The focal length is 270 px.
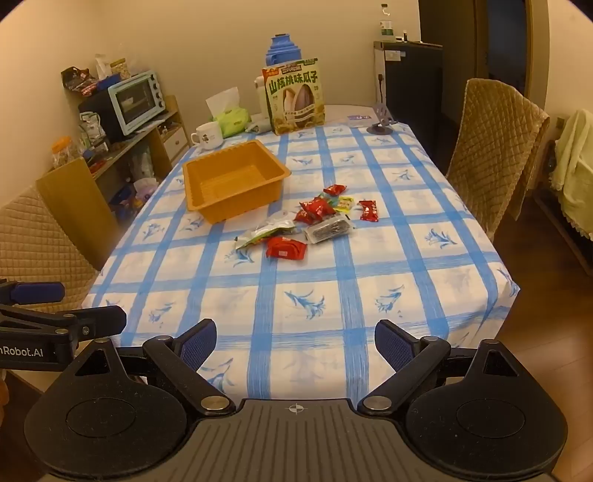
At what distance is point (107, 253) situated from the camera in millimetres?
1116

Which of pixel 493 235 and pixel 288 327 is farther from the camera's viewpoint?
pixel 493 235

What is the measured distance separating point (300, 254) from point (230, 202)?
187 mm

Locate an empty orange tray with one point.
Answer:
(193,174)

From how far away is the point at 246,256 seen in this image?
47.5cm

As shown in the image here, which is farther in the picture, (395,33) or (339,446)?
(395,33)

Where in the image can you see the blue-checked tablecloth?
(296, 267)

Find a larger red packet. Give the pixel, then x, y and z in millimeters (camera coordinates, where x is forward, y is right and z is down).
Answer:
(286,247), at (446, -15, -15)

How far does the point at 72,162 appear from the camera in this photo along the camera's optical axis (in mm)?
781

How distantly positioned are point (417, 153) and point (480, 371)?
74.5 centimetres

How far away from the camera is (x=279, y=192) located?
0.565 m

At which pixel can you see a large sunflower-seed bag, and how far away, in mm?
(295, 96), 799 mm

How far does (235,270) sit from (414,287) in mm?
283

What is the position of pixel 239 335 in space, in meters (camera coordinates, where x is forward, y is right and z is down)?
(0.364, -0.076, 0.108)

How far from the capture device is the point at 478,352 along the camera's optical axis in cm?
6.9

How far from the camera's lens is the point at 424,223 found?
0.474 m

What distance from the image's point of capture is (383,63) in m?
1.012

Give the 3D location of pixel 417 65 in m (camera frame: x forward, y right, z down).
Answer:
(0.957, 0.554, -0.871)

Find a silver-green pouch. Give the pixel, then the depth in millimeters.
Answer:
[265,231], 479 millimeters

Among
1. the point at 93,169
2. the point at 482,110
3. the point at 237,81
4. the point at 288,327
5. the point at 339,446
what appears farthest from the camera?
the point at 237,81

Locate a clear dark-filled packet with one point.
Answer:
(328, 230)

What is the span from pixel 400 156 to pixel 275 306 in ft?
1.755

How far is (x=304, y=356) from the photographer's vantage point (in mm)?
331
